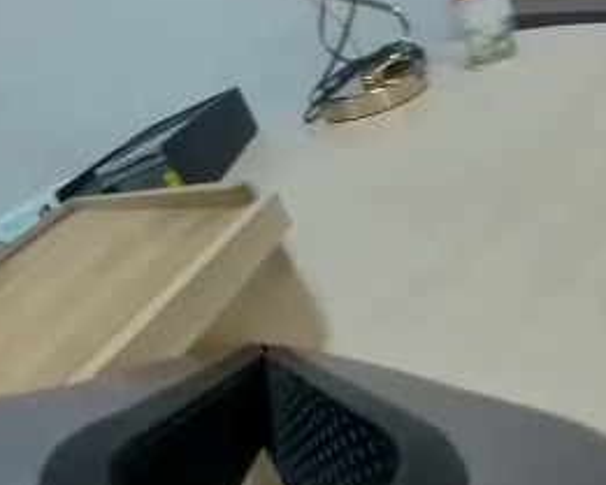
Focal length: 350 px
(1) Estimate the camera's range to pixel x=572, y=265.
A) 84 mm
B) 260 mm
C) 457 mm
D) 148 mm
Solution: D) 148 mm
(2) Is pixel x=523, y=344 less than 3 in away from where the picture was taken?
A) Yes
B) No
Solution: B) No
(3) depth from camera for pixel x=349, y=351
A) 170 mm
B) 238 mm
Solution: A) 170 mm
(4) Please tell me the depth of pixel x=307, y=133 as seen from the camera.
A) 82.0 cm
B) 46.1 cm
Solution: B) 46.1 cm
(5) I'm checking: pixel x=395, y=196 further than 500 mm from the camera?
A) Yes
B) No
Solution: B) No
